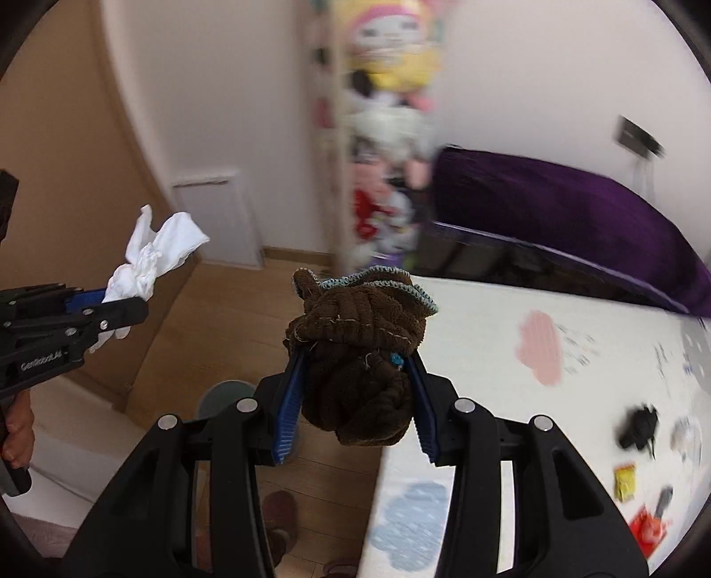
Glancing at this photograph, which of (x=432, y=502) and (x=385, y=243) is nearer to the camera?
(x=432, y=502)

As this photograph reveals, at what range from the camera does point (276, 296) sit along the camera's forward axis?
1.125 m

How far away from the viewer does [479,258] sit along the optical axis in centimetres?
98.5

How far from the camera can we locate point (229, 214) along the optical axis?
1024 millimetres

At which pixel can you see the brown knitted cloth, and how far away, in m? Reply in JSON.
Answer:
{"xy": [360, 356], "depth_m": 0.101}

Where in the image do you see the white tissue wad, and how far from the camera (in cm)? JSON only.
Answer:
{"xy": [151, 262], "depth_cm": 14.6}

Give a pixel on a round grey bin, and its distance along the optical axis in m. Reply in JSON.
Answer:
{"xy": [225, 394], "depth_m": 0.667}

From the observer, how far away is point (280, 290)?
1145mm

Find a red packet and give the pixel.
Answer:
(649, 527)

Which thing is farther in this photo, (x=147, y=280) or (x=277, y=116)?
(x=277, y=116)

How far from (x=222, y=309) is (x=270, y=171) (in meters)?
0.622

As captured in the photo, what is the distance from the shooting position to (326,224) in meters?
1.031

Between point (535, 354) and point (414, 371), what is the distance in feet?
1.445

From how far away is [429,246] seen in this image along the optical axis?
95.3cm

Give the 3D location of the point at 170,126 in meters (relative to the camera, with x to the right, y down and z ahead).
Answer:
(-0.707, -0.612, 0.734)

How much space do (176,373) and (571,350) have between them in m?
1.287

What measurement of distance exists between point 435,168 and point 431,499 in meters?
0.639

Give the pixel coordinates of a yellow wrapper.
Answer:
(625, 480)

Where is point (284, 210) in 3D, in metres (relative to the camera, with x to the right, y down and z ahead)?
(-0.276, -0.292, 1.009)

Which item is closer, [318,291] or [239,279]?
[318,291]

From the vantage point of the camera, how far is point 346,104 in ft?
1.322

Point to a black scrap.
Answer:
(640, 427)

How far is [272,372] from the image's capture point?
91.8 cm
